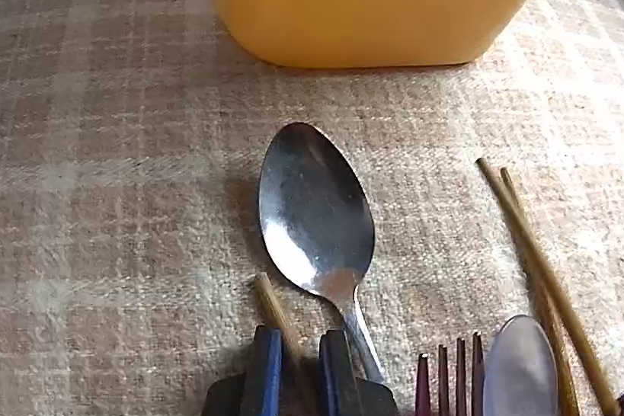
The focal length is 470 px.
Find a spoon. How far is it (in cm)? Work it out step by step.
Pixel: (319, 233)
Edges: (279, 269), (374, 242)
Size in pixels = √((374 − 279)² + (269 − 242)²) = 99 px
True size ≈ 3.0 cm
Depth = focal length × true size ÷ size in pixels = 470 × 3.0 ÷ 99 = 14.2 cm
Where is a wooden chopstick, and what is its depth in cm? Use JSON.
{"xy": [606, 401], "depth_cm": 11.5}
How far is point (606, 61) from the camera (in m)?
0.216
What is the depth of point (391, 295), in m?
0.138
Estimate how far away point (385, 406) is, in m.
0.089
